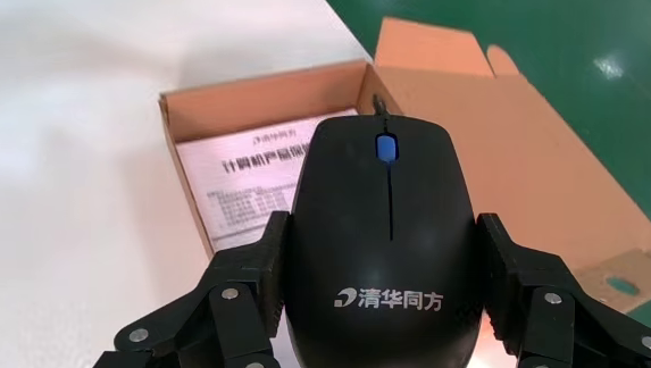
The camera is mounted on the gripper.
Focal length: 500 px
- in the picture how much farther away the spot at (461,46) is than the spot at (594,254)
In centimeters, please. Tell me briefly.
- 11.7 centimetres.
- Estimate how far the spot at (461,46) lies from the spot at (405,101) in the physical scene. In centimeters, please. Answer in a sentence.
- I'd say 12.8 centimetres.
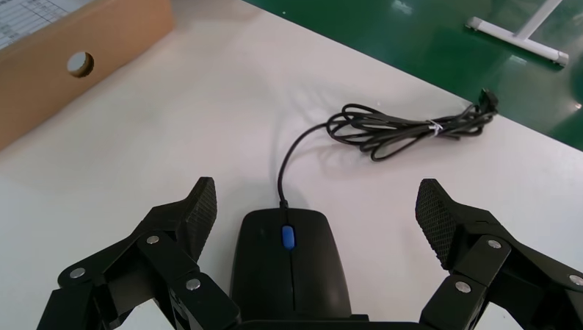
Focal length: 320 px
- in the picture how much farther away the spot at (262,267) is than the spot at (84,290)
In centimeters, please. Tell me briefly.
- 8.4 centimetres.
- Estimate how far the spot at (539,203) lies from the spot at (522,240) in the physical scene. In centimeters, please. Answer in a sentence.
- I'd say 4.2 centimetres.
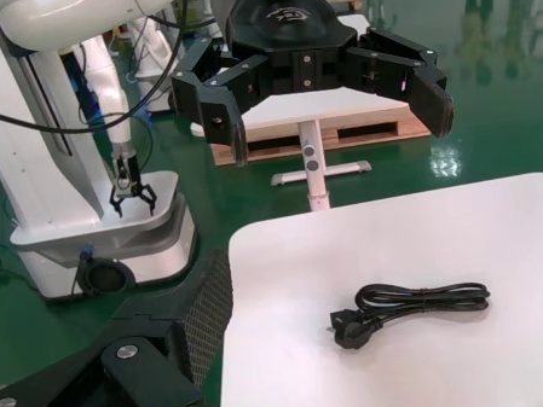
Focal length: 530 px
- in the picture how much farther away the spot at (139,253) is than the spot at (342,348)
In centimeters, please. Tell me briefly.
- 153.8 centimetres.
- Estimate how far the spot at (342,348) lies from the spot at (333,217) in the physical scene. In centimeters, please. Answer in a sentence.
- I'd say 28.9 centimetres.
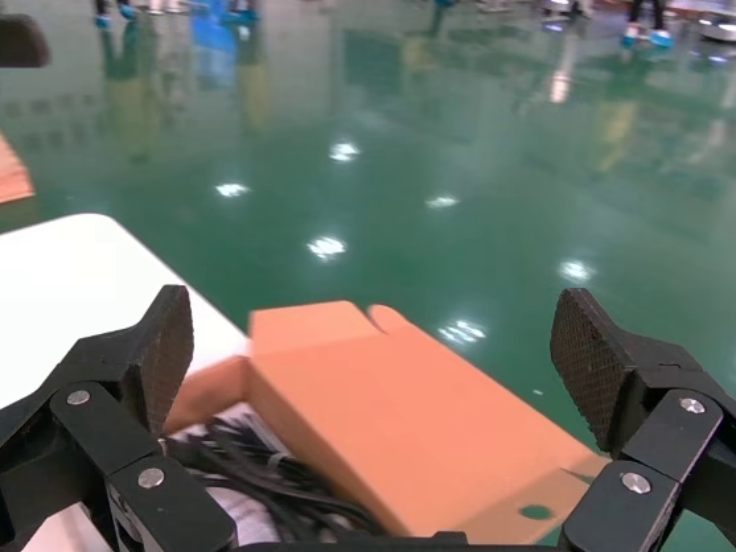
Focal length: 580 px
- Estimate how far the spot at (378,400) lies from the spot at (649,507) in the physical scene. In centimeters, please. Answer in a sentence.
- I'd say 42.7 centimetres.
